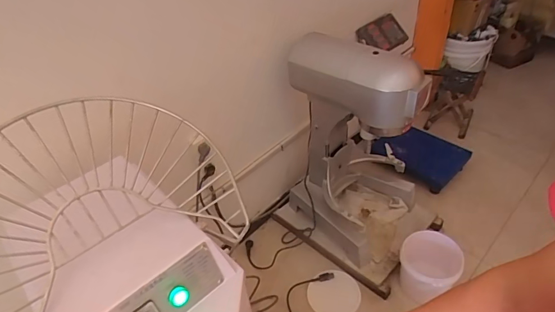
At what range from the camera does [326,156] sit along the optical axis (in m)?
1.24

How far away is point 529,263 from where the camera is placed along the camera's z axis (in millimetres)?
353

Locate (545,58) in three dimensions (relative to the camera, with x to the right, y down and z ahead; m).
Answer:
(1.068, -0.390, 1.516)

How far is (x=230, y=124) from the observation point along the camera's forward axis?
49.44 inches

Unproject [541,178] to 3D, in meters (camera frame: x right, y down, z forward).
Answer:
(0.966, 0.083, 1.395)

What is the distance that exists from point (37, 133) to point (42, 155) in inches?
1.31

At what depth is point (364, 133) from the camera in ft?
3.46

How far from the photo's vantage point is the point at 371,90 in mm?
915

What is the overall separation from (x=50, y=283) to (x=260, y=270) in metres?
0.86

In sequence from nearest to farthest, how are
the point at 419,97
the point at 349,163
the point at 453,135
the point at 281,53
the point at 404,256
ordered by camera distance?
the point at 419,97 → the point at 281,53 → the point at 404,256 → the point at 349,163 → the point at 453,135

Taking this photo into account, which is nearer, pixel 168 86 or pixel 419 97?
pixel 419 97

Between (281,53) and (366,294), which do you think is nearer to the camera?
(281,53)

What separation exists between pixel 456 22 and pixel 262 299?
1.12 m

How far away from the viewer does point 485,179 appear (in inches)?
54.99

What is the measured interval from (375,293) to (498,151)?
2.325ft

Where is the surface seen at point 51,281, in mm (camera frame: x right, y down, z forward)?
(-319, 178, 539)

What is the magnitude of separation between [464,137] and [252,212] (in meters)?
0.85

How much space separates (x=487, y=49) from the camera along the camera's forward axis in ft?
4.47

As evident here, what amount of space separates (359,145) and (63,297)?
97.5 cm

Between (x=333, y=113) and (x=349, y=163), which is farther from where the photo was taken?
(x=349, y=163)

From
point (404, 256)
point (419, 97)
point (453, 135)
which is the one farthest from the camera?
point (453, 135)

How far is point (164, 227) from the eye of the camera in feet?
2.01

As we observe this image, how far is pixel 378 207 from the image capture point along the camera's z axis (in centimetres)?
136.6
